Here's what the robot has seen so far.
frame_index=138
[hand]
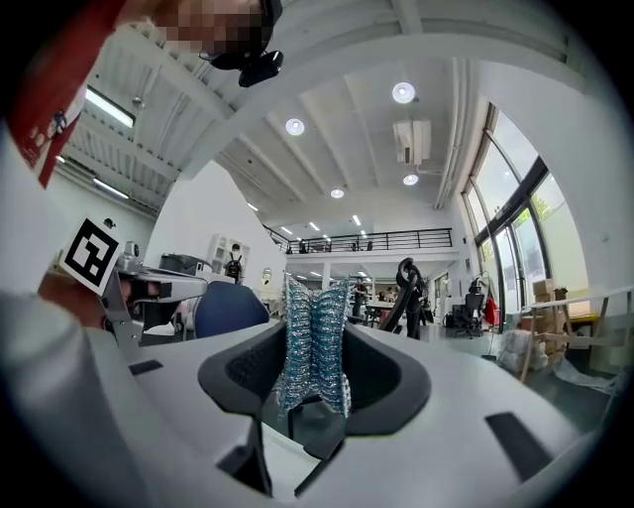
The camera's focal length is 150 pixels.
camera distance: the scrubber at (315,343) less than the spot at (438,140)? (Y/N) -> Y
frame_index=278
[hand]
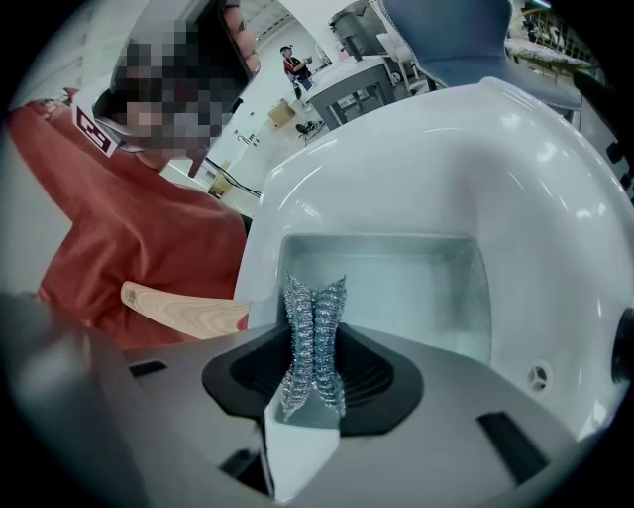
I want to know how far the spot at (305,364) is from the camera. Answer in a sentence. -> The spot at (305,364) has a depth from the camera of 0.08 meters.
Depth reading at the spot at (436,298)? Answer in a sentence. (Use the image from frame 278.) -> The estimated depth of the spot at (436,298) from the camera is 0.10 meters.
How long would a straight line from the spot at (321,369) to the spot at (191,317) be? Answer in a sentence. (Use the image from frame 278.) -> The distance separating the spot at (321,369) and the spot at (191,317) is roughly 0.11 meters.
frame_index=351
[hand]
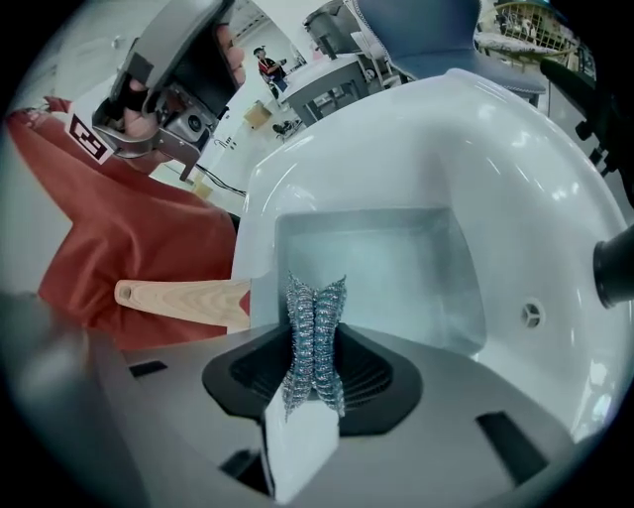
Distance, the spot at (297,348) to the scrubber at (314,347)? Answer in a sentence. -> The distance separating the spot at (297,348) and the scrubber at (314,347) is roughly 0.01 meters.
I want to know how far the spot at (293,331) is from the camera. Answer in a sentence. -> In this image, the depth of the spot at (293,331) is roughly 0.09 meters.
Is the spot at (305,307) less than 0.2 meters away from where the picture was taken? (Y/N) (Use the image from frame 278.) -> Y
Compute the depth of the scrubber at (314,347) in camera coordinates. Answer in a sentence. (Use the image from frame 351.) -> The estimated depth of the scrubber at (314,347) from the camera is 0.08 meters.
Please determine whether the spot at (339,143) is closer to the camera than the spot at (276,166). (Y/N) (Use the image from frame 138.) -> Y
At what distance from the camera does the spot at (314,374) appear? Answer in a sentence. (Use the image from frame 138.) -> The spot at (314,374) is at a depth of 0.09 meters.
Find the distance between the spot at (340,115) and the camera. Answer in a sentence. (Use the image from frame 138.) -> The depth at the spot at (340,115) is 2.87 meters.
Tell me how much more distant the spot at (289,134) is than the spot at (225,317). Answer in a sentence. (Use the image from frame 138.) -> Behind the spot at (225,317), at a greater camera distance, sits the spot at (289,134), by 2.79 meters.
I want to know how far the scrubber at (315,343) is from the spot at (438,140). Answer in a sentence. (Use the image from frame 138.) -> From the scrubber at (315,343) to the spot at (438,140) it is 5.18 meters.
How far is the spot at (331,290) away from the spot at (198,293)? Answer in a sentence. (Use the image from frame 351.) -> The vector from the spot at (331,290) to the spot at (198,293) has a length of 0.11 meters.
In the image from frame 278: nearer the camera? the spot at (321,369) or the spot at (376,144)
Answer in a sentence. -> In the comparison between the spot at (321,369) and the spot at (376,144), the closer to the camera is the spot at (321,369).
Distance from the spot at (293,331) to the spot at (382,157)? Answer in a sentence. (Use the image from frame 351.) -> A string stretched from the spot at (382,157) to the spot at (293,331) would measure 0.19 meters.
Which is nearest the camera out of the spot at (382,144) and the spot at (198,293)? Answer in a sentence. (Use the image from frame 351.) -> From the camera's viewpoint, the closer of the spot at (382,144) and the spot at (198,293) is the spot at (198,293).
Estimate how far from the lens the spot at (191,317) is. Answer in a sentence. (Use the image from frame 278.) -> Seen from the camera, the spot at (191,317) lies at a depth of 0.10 meters.
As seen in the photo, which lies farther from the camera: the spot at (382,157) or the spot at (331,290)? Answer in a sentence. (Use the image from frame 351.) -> Comparing how far the spot at (382,157) and the spot at (331,290) are from the camera, the farther is the spot at (382,157).
